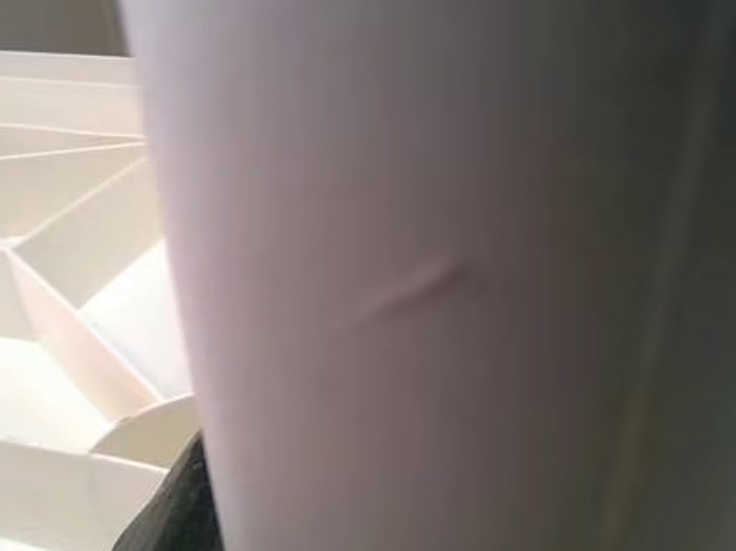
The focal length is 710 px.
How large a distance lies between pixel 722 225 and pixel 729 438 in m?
0.017

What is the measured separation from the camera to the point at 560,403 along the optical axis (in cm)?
4.8

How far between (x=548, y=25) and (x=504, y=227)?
0.038ft

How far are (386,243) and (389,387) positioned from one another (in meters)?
0.010

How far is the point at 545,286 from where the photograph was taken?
0.045 metres

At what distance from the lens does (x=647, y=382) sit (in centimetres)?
4.7

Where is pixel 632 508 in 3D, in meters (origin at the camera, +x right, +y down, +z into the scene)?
(0.020, 0.017, 0.051)

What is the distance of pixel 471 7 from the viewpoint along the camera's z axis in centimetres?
4.0

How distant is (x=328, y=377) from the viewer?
5.2 centimetres

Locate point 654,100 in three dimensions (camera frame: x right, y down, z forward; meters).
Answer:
(0.016, -0.010, 0.041)

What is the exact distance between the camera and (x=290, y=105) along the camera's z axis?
4.7 cm

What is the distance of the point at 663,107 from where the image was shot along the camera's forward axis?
0.041 meters

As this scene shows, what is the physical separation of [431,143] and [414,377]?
0.052ft

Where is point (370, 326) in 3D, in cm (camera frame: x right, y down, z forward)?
(0.0, 0.4, 4.9)

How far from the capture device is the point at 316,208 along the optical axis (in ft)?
0.160

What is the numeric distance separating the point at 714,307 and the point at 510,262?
0.045ft

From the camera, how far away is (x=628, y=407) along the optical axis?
0.047 meters
